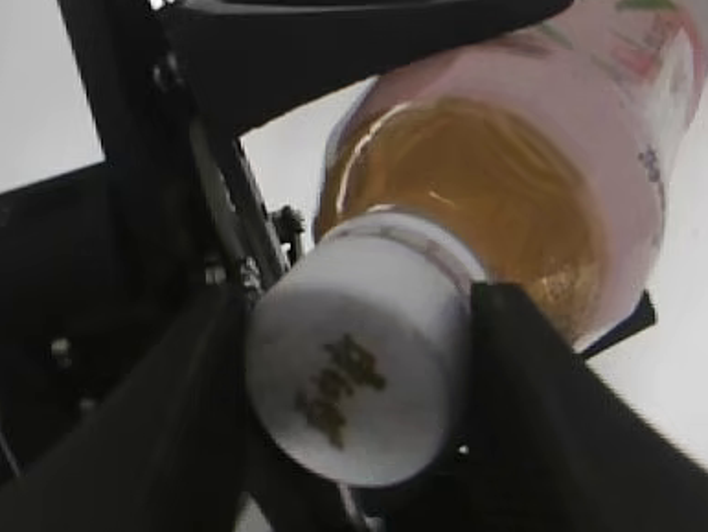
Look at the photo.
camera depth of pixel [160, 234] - 17.0 centimeters
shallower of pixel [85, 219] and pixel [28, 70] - pixel [85, 219]
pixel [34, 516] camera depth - 7.3 centimeters
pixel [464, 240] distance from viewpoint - 13.2 centimeters
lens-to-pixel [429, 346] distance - 11.0 centimeters
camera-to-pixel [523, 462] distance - 8.9 centimeters
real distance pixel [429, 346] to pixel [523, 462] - 2.4 centimeters
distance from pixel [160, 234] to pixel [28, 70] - 28.9 centimeters
